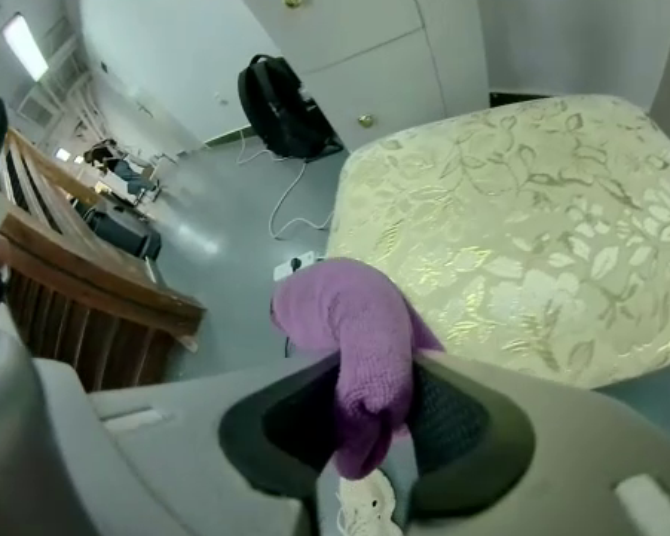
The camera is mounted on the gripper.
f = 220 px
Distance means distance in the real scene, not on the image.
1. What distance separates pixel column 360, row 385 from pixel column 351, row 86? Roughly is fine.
15 inches
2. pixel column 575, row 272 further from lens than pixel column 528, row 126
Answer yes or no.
no
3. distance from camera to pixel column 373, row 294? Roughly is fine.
4 inches
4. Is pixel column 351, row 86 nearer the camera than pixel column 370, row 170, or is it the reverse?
pixel column 370, row 170
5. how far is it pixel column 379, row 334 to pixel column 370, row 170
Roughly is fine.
6 inches
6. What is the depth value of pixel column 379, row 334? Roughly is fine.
4 inches
